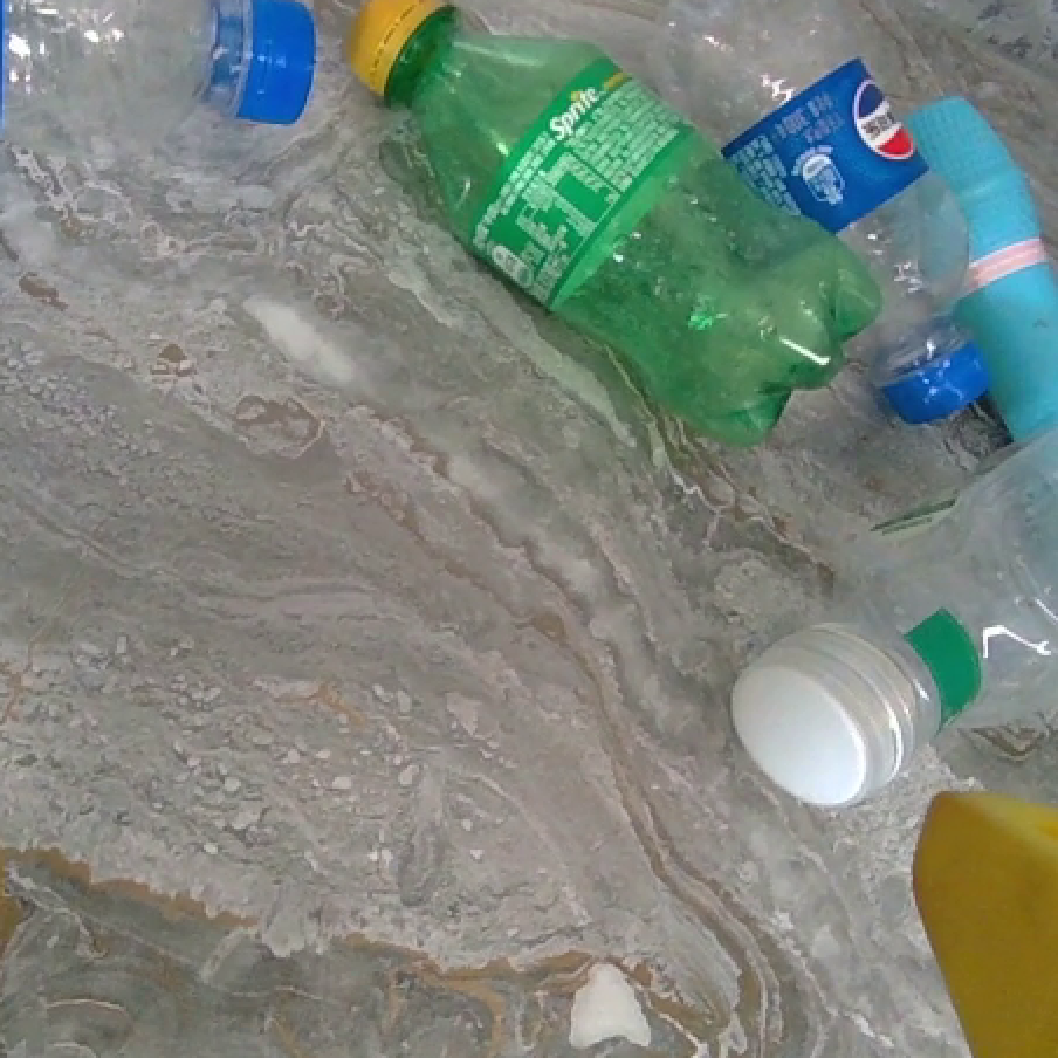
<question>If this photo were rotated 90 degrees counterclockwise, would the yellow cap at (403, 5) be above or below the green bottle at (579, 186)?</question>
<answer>below</answer>
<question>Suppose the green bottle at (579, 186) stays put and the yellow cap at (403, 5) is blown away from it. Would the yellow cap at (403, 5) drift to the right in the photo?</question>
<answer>no</answer>
